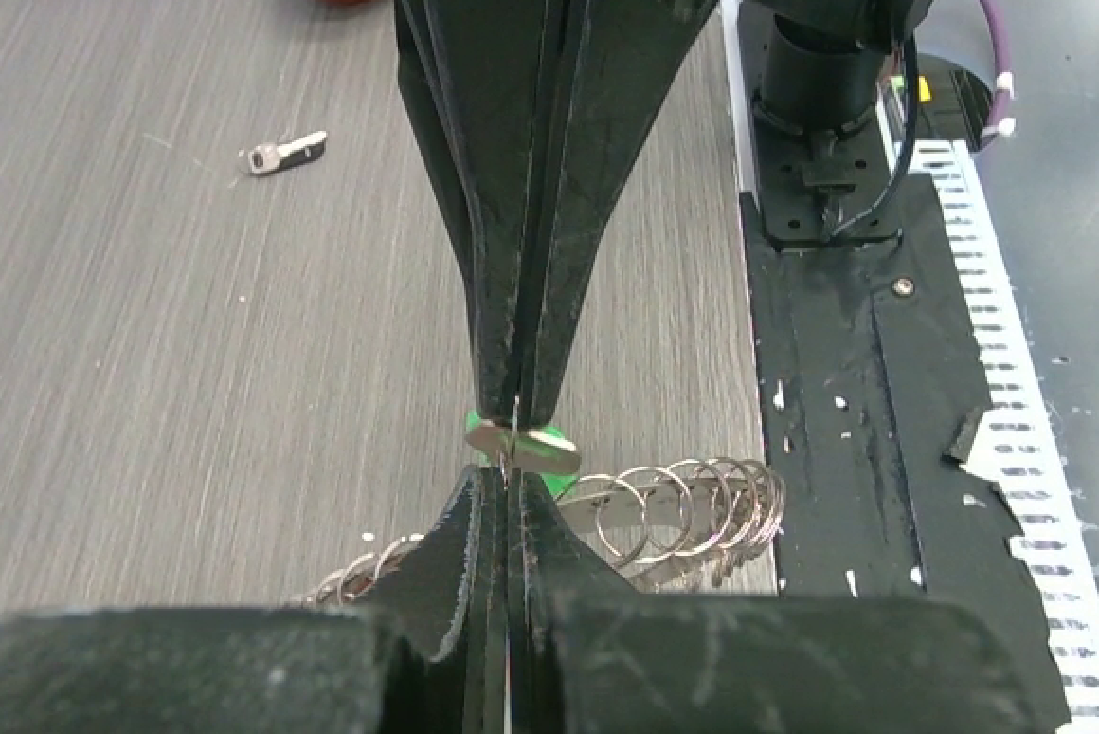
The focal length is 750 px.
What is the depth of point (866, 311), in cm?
37.6
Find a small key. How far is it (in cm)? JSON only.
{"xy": [268, 160], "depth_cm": 48.1}
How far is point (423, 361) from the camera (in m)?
0.400
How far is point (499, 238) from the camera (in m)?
0.115
